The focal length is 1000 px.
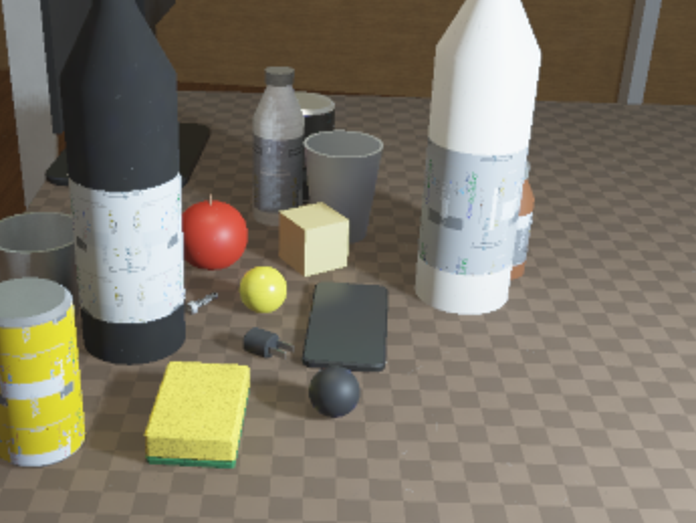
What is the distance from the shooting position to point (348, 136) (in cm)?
106.9

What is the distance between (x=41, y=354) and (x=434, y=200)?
1.275 feet

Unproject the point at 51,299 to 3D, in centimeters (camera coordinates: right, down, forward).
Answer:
(-20.0, 2.6, 67.0)

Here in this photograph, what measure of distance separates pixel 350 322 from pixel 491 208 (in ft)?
0.519

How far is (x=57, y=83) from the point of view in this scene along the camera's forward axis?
926 millimetres

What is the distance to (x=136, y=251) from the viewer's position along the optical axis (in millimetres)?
781

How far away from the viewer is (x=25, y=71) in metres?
2.583

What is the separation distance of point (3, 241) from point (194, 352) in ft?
0.657

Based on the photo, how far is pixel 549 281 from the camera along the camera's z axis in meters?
0.998

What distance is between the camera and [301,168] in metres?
1.077

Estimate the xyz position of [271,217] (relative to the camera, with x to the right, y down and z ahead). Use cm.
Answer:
(-8.3, -4.8, 108.2)

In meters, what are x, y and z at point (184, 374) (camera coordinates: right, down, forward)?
(-0.126, 0.087, 0.768)

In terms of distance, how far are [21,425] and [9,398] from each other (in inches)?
0.86

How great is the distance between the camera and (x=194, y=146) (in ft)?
4.165

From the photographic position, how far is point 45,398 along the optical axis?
674mm

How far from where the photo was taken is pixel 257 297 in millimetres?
889
